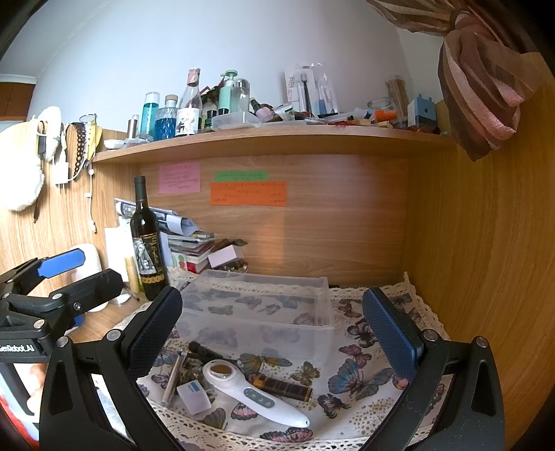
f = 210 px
How far does the spot at pixel <254, 172> sit from the spot at pixel <185, 179> (millimetres)? Tell me briefly. Answer: Close to 203 millimeters.
How far away does the spot at pixel <263, 78> sit from the point where this was shot (millimetres)? Tell me briefly. Answer: Around 480 millimeters.
Depth to the spot at pixel <254, 172>, please. I need it in millimetres. Tell me briefly. Answer: Roughly 520 millimeters from the viewpoint.
How far off is the spot at pixel <315, 63> from whoever took this picture (millimetres)? Answer in a sentence. Answer: That's 405 millimeters.
Find out if the spot at pixel <378, 179> is farther than 600 millimeters from the camera
(yes/no) Answer: No
How far are the spot at pixel <315, 63> and the spot at pixel <263, 78> from each other (millimetres)? Answer in a sentence. Answer: It's about 151 millimeters.
What distance is the spot at pixel <291, 96> from the camera at (millimetres)? Answer in a sentence. Answer: I'd say 430 millimeters.
